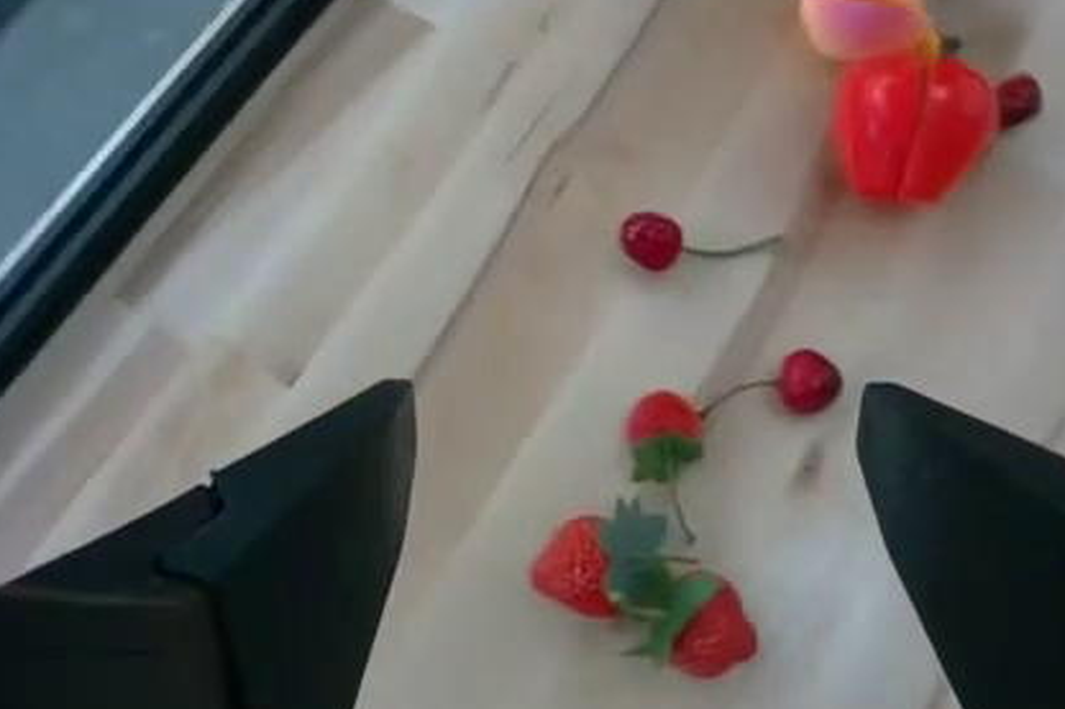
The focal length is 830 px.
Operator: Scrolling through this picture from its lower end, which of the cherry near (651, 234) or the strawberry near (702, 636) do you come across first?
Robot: the strawberry
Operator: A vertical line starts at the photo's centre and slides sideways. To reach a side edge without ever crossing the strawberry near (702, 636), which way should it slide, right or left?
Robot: left
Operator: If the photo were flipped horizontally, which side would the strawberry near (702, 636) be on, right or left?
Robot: left
